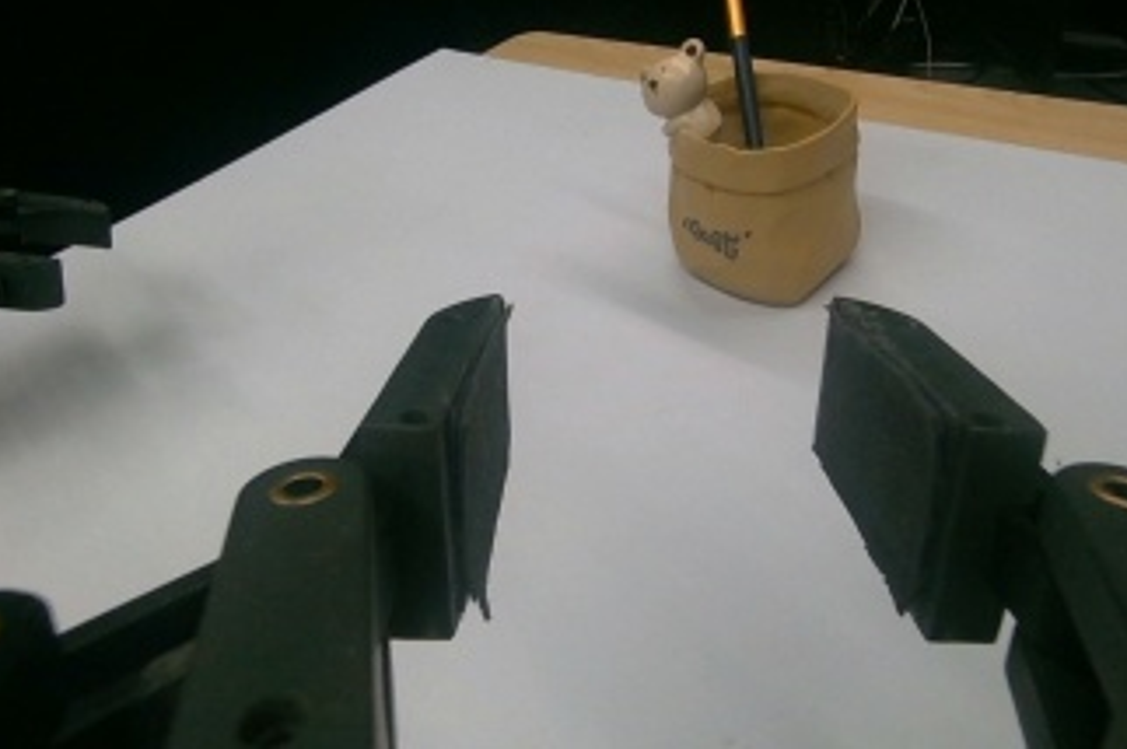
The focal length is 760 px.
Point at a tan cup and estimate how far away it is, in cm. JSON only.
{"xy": [764, 211], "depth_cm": 30.2}
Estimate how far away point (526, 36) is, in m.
0.741
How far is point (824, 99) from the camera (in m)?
0.322
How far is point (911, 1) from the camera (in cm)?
183.8
